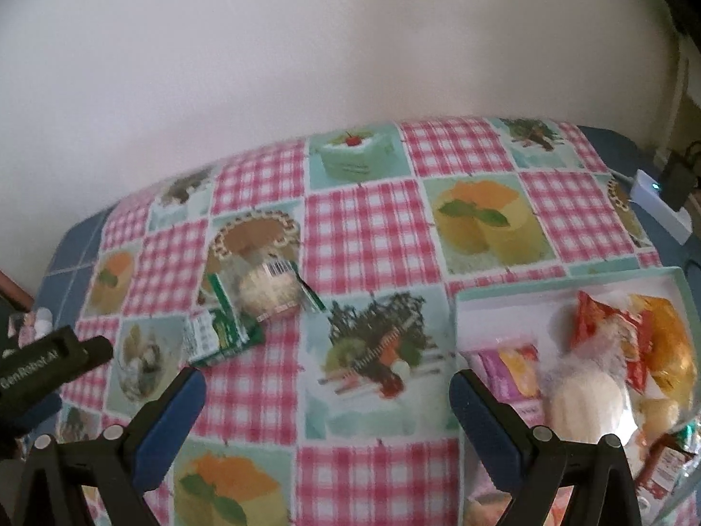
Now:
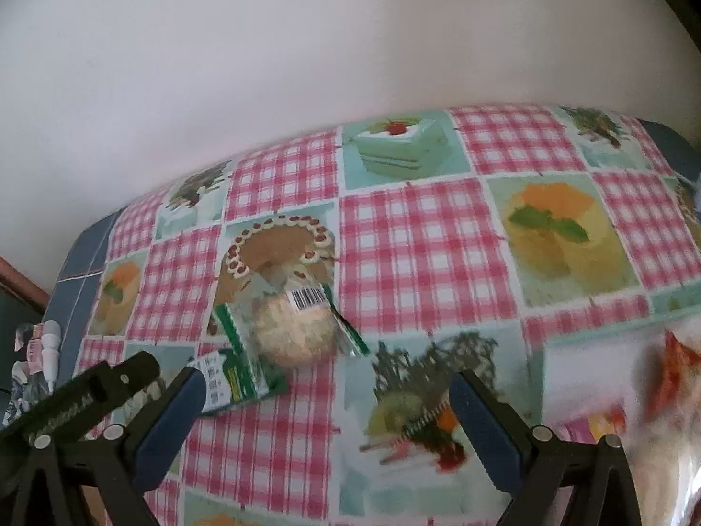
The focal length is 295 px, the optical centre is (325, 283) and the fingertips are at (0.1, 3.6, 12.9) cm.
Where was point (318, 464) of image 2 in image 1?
[287, 398]
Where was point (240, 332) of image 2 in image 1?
[226, 295]
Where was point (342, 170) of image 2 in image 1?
[307, 174]
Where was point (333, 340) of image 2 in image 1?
[298, 300]
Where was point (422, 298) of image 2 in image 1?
[366, 269]
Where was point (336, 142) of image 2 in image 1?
[304, 152]
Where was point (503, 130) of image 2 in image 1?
[443, 140]
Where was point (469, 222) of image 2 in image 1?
[406, 213]
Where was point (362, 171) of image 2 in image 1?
[324, 176]
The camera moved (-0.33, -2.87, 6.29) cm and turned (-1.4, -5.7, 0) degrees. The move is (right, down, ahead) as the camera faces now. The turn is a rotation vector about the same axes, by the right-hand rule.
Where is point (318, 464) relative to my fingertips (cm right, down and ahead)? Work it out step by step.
Match in image 1: (287, 398)
Lens distortion: too large to triangulate
Depth ≈ 15.9 cm
Right of the camera ≈ -0.4 cm
Down from the camera ≈ 11.3 cm
Offset = (right, down, depth) - fingertips = (-0.4, 11.3, 15.9) - (0.1, 3.6, 12.9) = (-0.5, 7.7, 3.0) cm
Would closing now pinch that exact spot? no
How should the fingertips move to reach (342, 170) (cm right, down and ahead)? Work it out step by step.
Match in image 1: (307, 174)
Lens distortion: small
Without the rotation = (307, 174) rotated by (1.4, 5.7, 0) degrees = (336, 166)
Parallax in x = 336 - 342 = -6 px, too small to triangulate
Depth ≈ 26.0 cm
Right of the camera ≈ 1.6 cm
Down from the camera ≈ -10.5 cm
Offset = (right, down, depth) - fingertips = (1.6, -10.5, 26.0) - (0.1, 3.6, 12.9) = (1.5, -14.1, 13.1) cm
Would closing now pinch that exact spot? no
